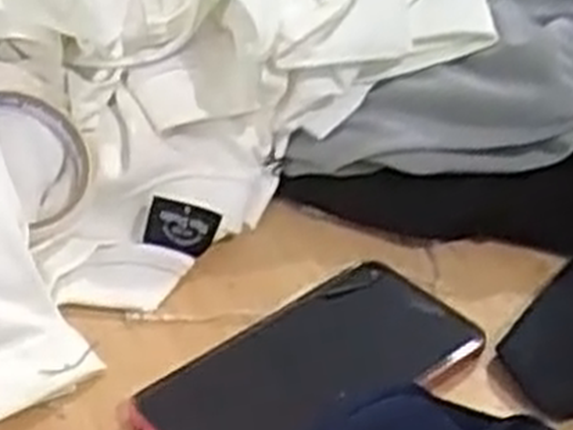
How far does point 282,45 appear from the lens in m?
0.545

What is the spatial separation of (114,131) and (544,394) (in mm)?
256

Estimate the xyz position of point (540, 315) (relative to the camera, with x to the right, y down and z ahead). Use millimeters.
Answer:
(118, 48, 542)

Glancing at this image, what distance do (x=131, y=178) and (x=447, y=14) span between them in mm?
190

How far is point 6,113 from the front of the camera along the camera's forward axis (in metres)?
0.558

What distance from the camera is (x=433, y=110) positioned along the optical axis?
570 mm

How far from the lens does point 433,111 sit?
1.869 ft

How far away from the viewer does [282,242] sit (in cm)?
58.3

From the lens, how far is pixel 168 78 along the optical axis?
1.877 ft

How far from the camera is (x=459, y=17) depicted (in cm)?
58.5

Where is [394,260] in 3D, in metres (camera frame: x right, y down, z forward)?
(0.053, 0.023, 0.567)

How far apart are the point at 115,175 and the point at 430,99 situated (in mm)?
169

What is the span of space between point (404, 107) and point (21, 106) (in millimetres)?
205

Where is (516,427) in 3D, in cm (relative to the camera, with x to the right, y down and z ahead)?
(8.8, 8.5, 44.6)

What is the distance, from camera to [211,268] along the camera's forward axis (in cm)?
56.0

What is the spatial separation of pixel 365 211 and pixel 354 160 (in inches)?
1.24

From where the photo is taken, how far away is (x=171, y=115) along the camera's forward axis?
573 mm

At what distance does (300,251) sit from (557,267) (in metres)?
0.128
